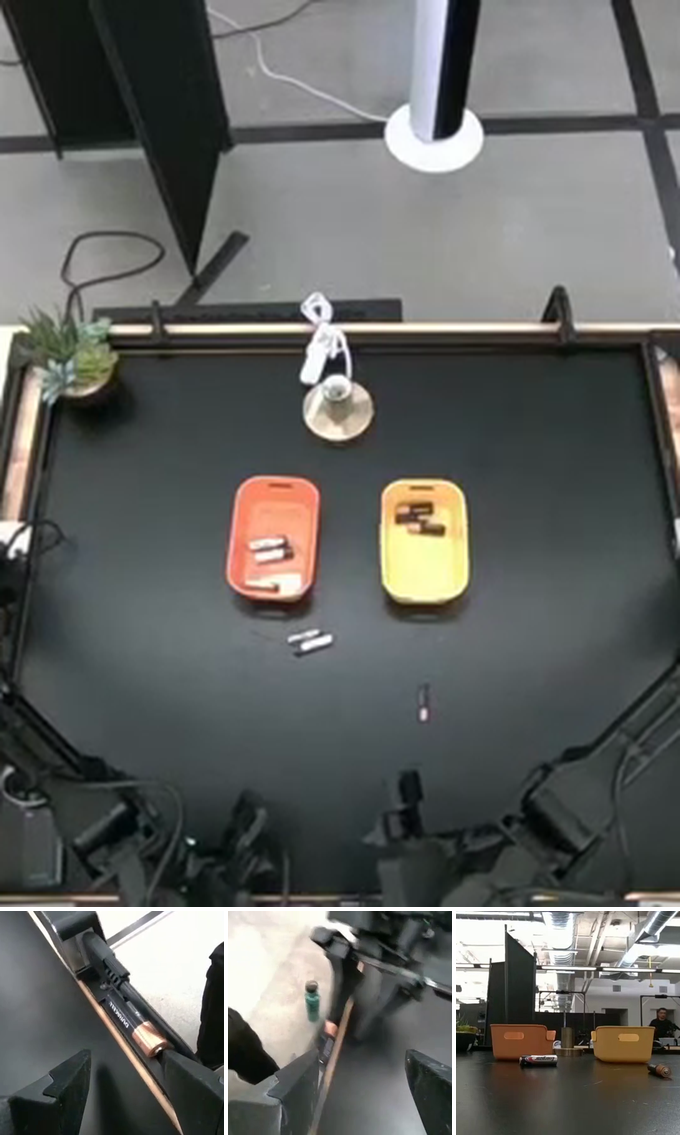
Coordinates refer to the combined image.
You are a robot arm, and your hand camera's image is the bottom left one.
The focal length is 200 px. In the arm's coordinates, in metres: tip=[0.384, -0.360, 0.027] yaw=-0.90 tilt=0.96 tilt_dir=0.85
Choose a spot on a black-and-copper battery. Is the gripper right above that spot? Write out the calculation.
Black-and-copper battery: at (133, 1027)
Where the gripper would land: (132, 1071)
Error right in the image: about 0.006 m
Error up in the image: about 0.018 m
Image right, in the arm's axes = (cos(yaw), sin(yaw)) = (cos(-0.90), sin(-0.90)) = (0.622, -0.783)
Image up, in the arm's axes = (-sin(yaw), cos(yaw)) = (0.783, 0.622)
Move = error right * image right + error up * image up = 0.006 * (0.622, -0.783) + 0.018 * (0.783, 0.622) = (0.018, 0.006) m
Target = tip + move = (0.384, -0.360) + (0.018, 0.006) = (0.402, -0.354) m
Length of the move = sqrt(0.018^2 + 0.006^2) = 0.019 m
Lined up (within 0.02 m)? 0.019 < 0.02, so yes
